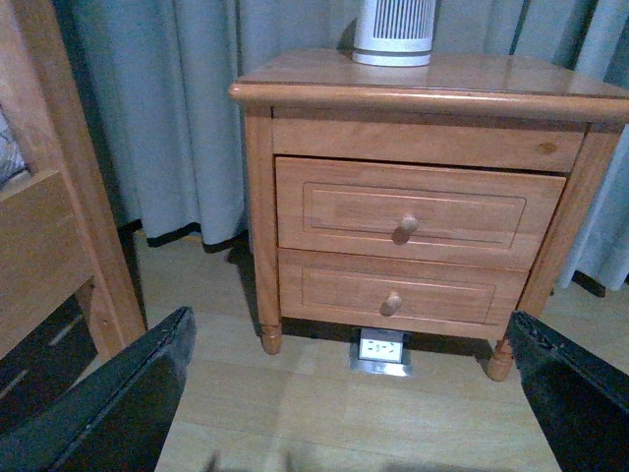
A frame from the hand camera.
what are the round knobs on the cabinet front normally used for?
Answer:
They're gripped to pull the drawers open.
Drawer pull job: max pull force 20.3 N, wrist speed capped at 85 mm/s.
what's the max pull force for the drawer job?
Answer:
20.3 N
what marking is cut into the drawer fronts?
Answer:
Each has a thin rectangular groove running around it like a border.
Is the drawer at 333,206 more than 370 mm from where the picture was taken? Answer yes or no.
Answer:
yes
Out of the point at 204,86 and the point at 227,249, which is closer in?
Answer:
Going with the point at 204,86.
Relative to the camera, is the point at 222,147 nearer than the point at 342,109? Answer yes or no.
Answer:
no
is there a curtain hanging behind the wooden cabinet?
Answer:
Yes, there is.
